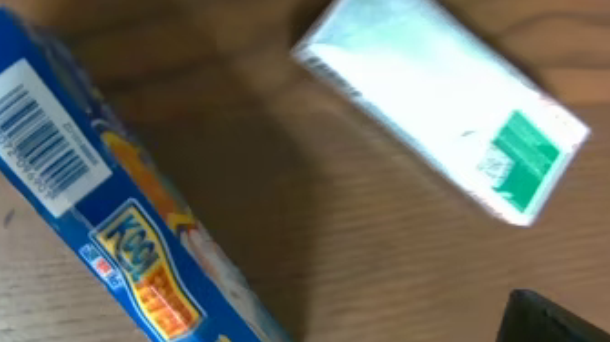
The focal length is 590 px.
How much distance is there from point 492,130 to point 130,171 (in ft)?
0.532

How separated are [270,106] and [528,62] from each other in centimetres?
12.9

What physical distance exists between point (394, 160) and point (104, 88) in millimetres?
131

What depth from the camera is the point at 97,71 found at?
0.227 metres

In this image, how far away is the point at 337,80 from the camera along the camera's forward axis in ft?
0.805

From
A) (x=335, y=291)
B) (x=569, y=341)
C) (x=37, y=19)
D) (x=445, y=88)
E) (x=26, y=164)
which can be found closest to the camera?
(x=569, y=341)

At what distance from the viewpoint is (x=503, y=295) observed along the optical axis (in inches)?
11.68

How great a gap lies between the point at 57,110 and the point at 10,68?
1.4cm

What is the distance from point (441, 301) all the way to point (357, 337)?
0.043m

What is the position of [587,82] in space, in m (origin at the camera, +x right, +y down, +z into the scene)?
(0.135, -0.044, 0.307)

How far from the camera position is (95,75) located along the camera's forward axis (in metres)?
0.227

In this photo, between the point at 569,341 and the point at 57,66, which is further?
the point at 57,66

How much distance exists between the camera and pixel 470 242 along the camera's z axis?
0.949ft

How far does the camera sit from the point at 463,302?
29.0cm

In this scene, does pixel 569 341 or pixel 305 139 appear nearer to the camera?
pixel 569 341

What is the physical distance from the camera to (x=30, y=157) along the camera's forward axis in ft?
0.418

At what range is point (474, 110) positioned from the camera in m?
0.250

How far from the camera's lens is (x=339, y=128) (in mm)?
264

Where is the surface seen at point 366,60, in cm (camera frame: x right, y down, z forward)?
(2.3, -4.3, 23.5)

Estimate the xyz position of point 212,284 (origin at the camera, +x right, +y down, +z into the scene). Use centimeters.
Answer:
(-2.3, 2.8, 14.7)

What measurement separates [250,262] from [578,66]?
0.608ft

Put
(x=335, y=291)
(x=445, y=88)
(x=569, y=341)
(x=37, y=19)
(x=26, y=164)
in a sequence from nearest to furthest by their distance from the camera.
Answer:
1. (x=569, y=341)
2. (x=26, y=164)
3. (x=37, y=19)
4. (x=445, y=88)
5. (x=335, y=291)

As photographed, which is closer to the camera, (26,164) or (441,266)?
(26,164)
